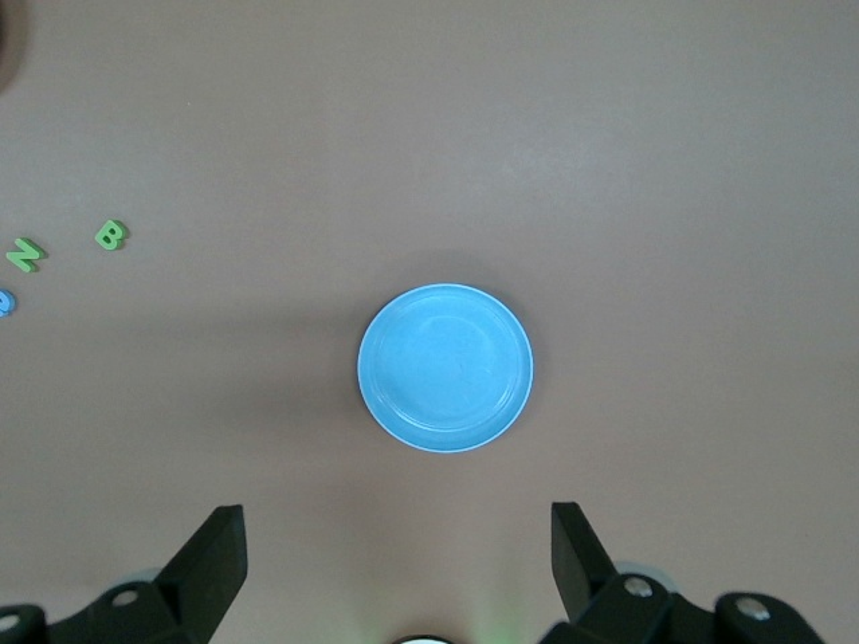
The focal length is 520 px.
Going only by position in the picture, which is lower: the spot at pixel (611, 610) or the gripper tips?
the spot at pixel (611, 610)
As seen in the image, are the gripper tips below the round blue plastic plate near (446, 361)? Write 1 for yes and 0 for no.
1
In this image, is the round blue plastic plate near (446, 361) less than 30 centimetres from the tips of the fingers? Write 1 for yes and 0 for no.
0
